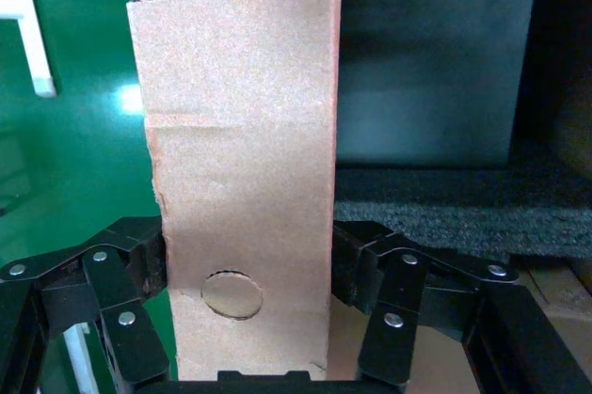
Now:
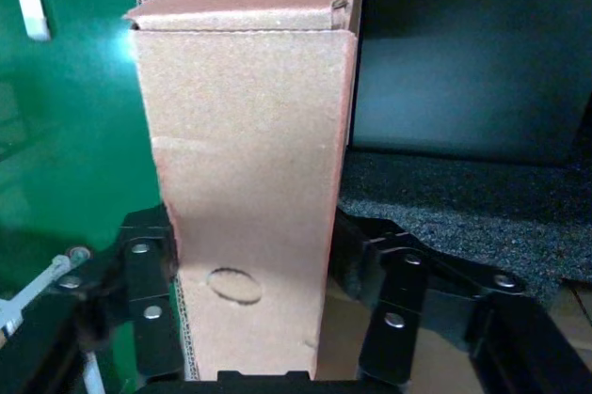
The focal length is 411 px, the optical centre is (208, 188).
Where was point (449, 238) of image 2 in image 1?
[416, 227]
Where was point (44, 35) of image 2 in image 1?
[51, 92]
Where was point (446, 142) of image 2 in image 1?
[410, 155]
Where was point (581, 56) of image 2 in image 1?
[502, 80]
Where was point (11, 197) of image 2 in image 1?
[17, 248]
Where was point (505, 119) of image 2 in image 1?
[454, 133]
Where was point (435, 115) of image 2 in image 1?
[398, 133]
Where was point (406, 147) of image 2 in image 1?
[377, 162]
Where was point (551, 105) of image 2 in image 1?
[487, 119]
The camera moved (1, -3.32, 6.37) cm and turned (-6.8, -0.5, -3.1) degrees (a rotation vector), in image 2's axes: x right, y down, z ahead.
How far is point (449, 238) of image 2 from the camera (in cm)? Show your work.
Same point in image 1: (416, 227)
Lens distortion: small
With the camera's turn undone = (416, 227) rotated by (6.8, 0.5, 3.1) degrees = (418, 189)
Shift in y = 189 - 238 = -49 px
Pixels from centre = 189 - 188 = 1 px
Depth = (focal length · move down - pixels from centre · move ahead) / shift = (411 · (-3.32) - 1 · 6.37) / (-49) = (-1364.52 - 6.37) / (-49) = -1370.89 / (-49) = 28.0 cm
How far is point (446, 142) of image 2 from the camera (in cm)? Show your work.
Same point in image 1: (410, 155)
Lens distortion: small
With the camera's turn undone = (410, 155) rotated by (6.8, 0.5, 3.1) degrees = (420, 116)
Shift in x = 420 - 446 = -26 px
Pixels from centre = 420 - 208 = 212 px
Depth = (focal length · move right - pixels from centre · move ahead) / shift = (411 · 1 - 212 · 6.37) / (-26) = (411 - 1350.44) / (-26) = -939.44 / (-26) = 36.1 cm
